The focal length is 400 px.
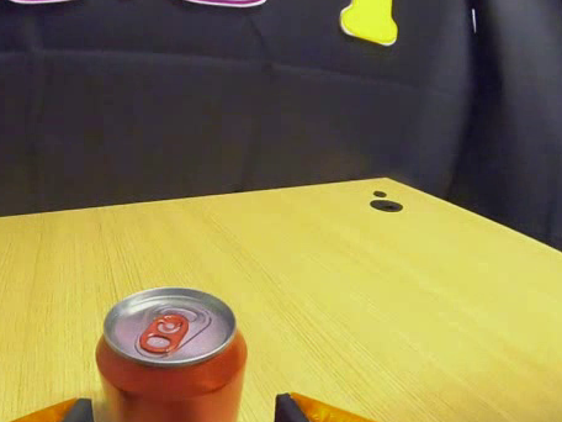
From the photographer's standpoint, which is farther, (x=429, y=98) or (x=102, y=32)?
(x=429, y=98)

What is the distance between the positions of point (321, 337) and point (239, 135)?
0.38m

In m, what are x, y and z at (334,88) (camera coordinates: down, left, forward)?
(-0.232, -0.099, 0.634)

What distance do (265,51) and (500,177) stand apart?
24.02 inches

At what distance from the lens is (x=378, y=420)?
0.23 metres

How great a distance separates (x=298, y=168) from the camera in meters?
0.68

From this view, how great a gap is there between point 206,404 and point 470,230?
1.860 ft

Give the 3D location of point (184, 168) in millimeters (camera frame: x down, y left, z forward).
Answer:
(-72, 142, 567)

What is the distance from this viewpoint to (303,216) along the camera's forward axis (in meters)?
0.57

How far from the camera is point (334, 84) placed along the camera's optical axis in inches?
24.86

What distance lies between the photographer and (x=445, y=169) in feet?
3.06

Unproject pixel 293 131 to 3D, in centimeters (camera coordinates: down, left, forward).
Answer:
(-14.7, -2.5, 63.7)

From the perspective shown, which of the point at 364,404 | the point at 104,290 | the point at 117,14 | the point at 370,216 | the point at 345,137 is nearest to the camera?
the point at 364,404

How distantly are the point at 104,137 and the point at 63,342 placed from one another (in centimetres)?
32.6

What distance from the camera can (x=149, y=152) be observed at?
0.53 m

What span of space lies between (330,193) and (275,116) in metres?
0.18

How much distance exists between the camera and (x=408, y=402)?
0.813 feet

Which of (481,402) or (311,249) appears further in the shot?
(311,249)

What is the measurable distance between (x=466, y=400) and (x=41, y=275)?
41.7cm

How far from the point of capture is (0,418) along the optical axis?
17.2cm

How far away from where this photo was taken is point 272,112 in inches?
23.56

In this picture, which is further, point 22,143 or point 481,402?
point 22,143

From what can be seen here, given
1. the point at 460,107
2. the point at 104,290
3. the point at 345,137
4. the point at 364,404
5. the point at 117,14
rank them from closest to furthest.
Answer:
the point at 364,404
the point at 104,290
the point at 117,14
the point at 345,137
the point at 460,107
